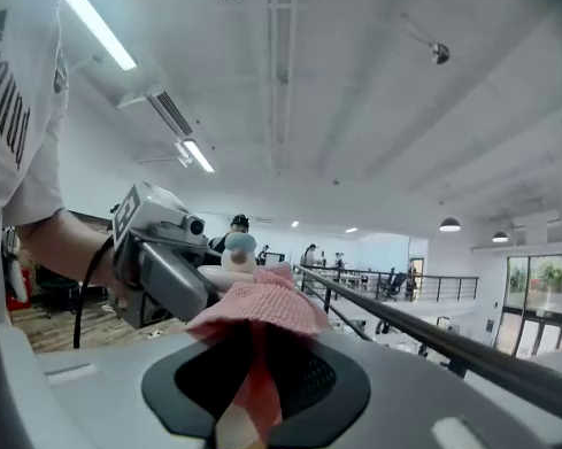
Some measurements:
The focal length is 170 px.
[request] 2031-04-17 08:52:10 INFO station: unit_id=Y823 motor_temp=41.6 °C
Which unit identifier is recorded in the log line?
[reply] The recorded unit identifier is Y823.
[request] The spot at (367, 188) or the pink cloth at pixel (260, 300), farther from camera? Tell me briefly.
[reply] The more distant is the spot at (367, 188).
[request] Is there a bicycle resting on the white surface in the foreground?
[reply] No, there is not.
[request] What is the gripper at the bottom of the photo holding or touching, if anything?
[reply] A pink textured cloth.
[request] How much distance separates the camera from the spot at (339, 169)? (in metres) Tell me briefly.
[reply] Maybe 4.29 metres.
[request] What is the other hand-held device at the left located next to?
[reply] The hand-held device is next to the person in the white shirt.
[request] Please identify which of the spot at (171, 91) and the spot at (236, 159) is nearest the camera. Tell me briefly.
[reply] Looks like the spot at (171, 91).
